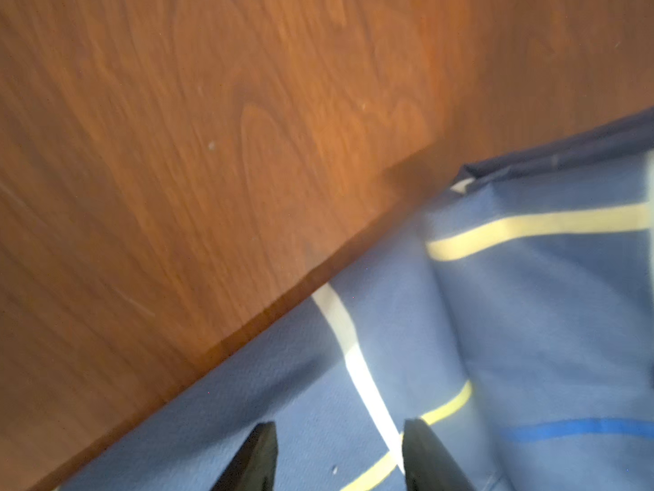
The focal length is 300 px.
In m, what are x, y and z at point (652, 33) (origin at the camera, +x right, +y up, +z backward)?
(0.211, 0.128, -0.184)

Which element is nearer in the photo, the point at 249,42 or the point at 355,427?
the point at 249,42

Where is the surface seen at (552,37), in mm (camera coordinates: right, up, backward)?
(120, 103, -155)

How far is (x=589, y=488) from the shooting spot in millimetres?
147

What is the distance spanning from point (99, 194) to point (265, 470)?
9.1cm

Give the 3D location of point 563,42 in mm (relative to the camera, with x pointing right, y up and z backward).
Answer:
(129, 103, -158)

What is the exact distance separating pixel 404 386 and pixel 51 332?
0.459 ft

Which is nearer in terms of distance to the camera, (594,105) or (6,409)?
(6,409)

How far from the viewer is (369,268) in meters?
0.128

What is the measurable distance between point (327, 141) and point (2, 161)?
97mm

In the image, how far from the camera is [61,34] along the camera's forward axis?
0.299 ft

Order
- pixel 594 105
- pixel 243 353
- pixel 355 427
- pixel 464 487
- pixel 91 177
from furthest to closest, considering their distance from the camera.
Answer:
1. pixel 594 105
2. pixel 355 427
3. pixel 243 353
4. pixel 91 177
5. pixel 464 487

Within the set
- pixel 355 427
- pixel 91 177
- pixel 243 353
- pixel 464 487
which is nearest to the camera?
pixel 464 487

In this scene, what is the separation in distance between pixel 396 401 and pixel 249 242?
0.103 m

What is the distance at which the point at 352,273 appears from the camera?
12.8cm

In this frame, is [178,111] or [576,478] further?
[576,478]

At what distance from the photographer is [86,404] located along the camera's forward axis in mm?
105

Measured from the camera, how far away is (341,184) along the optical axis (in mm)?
125

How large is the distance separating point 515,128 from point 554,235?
7.4cm

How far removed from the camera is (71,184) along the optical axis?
3.79 inches

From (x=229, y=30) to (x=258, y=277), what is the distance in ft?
0.265

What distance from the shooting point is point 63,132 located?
0.094 m

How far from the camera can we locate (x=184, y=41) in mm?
101
